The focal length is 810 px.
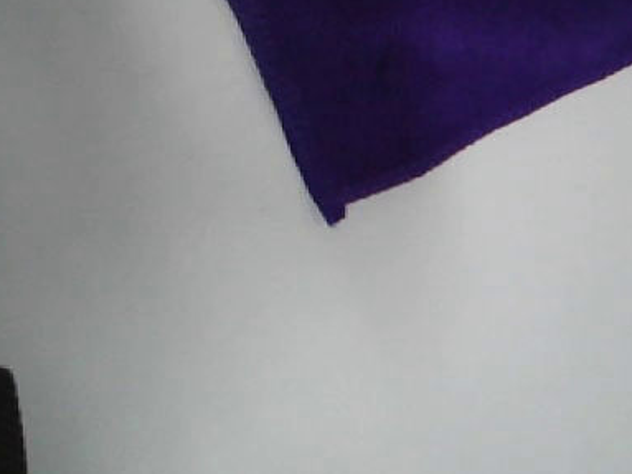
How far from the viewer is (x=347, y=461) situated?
0.697 ft

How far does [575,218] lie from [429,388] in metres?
0.062

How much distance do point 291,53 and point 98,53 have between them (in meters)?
0.042

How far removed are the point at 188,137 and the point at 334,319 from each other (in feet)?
0.190

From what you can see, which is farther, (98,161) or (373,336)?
(373,336)

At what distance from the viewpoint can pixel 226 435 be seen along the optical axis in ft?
0.652

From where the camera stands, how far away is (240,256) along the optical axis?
0.191 metres

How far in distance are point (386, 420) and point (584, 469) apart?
0.071m

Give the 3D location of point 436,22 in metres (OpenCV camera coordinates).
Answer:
(0.029, -0.053, 0.197)

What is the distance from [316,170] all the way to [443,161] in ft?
0.113

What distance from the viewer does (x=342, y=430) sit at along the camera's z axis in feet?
0.689

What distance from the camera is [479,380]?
22.3cm

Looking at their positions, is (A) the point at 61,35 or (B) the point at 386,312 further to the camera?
(B) the point at 386,312

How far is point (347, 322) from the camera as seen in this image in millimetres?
205

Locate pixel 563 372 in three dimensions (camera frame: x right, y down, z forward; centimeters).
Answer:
(7.1, 3.9, 23.3)

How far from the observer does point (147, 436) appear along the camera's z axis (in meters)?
0.192

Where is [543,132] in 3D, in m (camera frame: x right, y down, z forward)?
(0.061, -0.028, 0.215)

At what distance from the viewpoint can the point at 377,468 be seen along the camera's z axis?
21.6 cm

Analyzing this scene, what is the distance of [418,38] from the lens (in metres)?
0.196

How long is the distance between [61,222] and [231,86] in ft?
0.154

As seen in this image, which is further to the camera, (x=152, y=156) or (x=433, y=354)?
(x=433, y=354)
